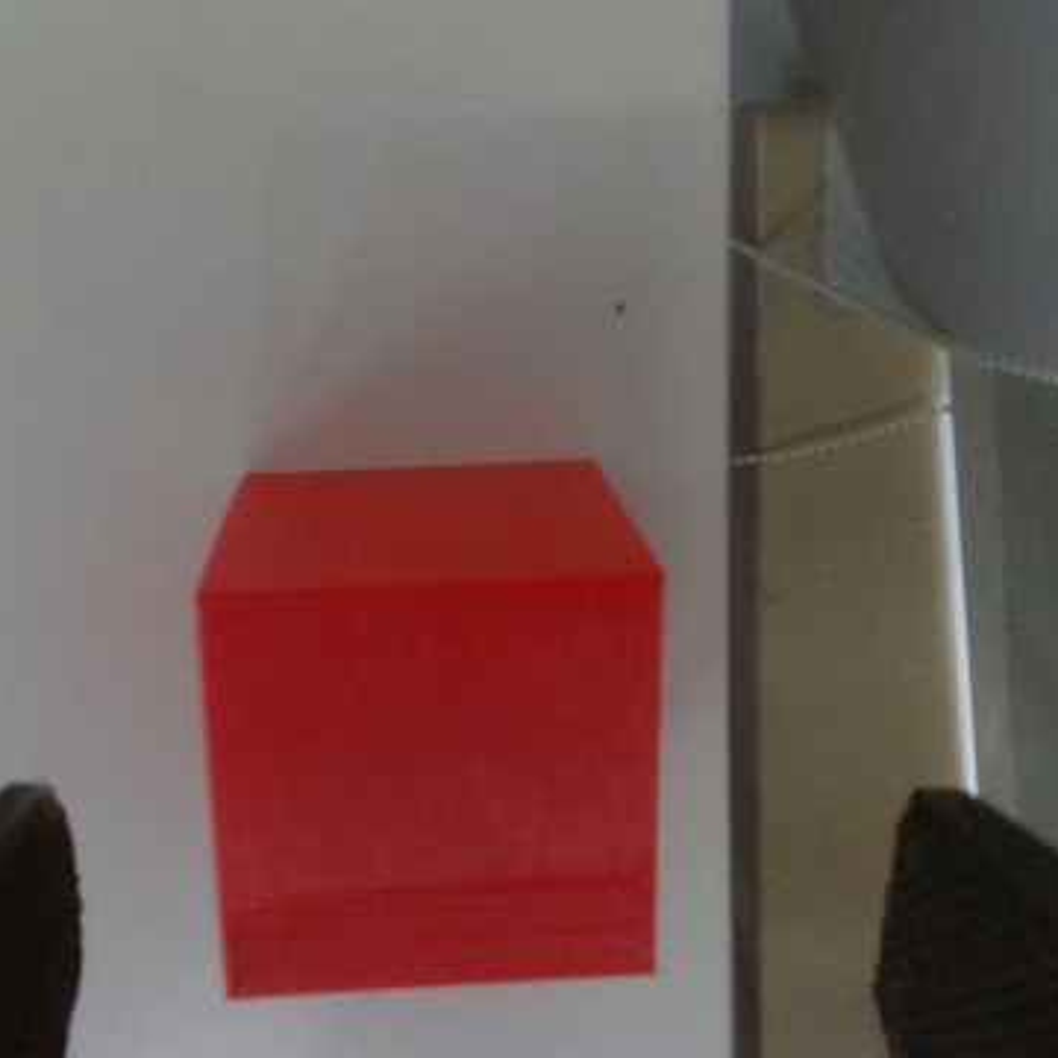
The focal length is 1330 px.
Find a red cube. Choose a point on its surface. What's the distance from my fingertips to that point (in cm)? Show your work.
Where the fingertips would meet: at (489, 881), depth ≈ 11.9 cm
Red cube: at (430, 721), depth ≈ 14.4 cm
Ahead = object depth - fingertip depth = 14.4 - 11.9 = 2.5 cm
Right of the fingertips ≈ -0.5 cm
Down from the fingertips ≈ -1.1 cm
Total distance = √(ahead² + right² + down²) = √(2.5² + (-0.5)² + (-1.1)²) = 2.8 cm
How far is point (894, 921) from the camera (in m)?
0.116
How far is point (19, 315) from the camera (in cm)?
18.2
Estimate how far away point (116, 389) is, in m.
0.182
